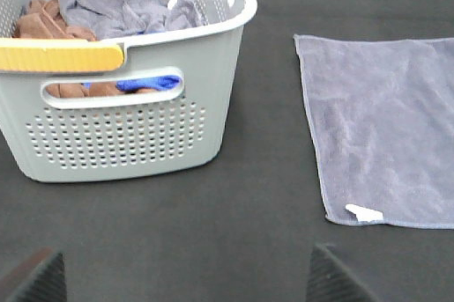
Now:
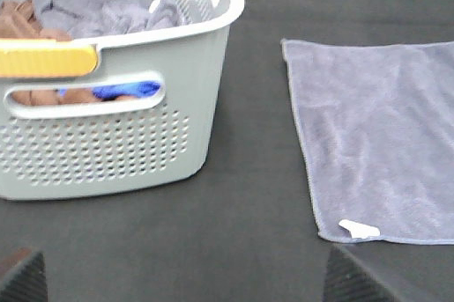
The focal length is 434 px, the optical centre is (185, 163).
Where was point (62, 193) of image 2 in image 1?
[88, 176]
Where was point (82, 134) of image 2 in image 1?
[108, 123]
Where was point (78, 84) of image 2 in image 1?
[106, 79]
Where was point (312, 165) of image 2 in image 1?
[321, 154]
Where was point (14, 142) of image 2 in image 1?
[47, 130]
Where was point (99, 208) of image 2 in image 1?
[121, 191]
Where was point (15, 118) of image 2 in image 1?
[48, 108]
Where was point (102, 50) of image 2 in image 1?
[128, 48]
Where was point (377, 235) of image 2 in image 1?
[382, 219]
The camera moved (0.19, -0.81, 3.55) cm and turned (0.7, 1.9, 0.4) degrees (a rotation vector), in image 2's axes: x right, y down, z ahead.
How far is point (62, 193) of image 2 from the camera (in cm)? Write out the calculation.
In image 1: (88, 176)
Lens distortion: small
Without the rotation = (88, 176) rotated by (-0.7, -1.9, -0.4) degrees = (73, 182)
Disparity in x = 73 − 62 = 11 px
Pixels from centre = 73 − 185 = -112 px
Depth = (focal length × move right − pixels from centre × move ahead) ÷ disparity = (434 × 0.19 − (-112) × 3.55) ÷ 11 = (82.46 − (-397.6)) ÷ 11 = 480.06 ÷ 11 = 43.6 cm
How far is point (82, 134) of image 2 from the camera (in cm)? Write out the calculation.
In image 1: (108, 123)
Lens distortion: small
Without the rotation = (108, 123) rotated by (-0.7, -1.9, -0.4) degrees = (93, 129)
Disparity in x = 93 − 82 = 11 px
Pixels from centre = 93 − 185 = -92 px
Depth = (focal length × move right − pixels from centre × move ahead) ÷ disparity = (434 × 0.19 − (-92) × 3.55) ÷ 11 = (82.46 − (-326.6)) ÷ 11 = 409.06 ÷ 11 = 37.2 cm
